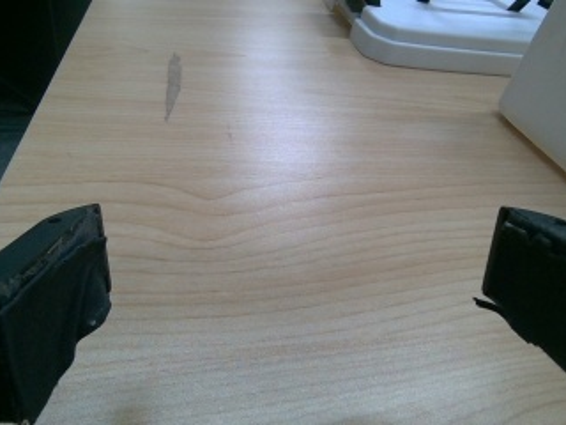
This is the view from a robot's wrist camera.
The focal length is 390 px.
**Which is farther out, the spot at pixel 239,300 or the grey scuff at pixel 170,82? Format: JSON**
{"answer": "grey scuff at pixel 170,82"}

**If I'm looking through this camera, how far away is the spot at pixel 9,183 (centimetres)? Format: JSON**
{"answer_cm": 16.1}

**Checking: how far is the spot at pixel 227,73 from my camera right now (centimetres)? Format: JSON**
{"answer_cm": 27.0}

**How far does the spot at pixel 267,406 lie from the point of view of this shot (centimetres)? Format: JSON**
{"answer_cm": 11.3}

**Is the spot at pixel 204,224 at a shallower depth than the spot at pixel 76,115? Format: JSON**
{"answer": true}

**distance camera the spot at pixel 365,137
(Unit: centimetres) Format: JSON**
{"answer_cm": 23.6}

**What's the 3D distance the grey scuff at pixel 170,82 to the spot at pixel 365,137 (centimetres)? Format: JSON**
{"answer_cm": 13.1}

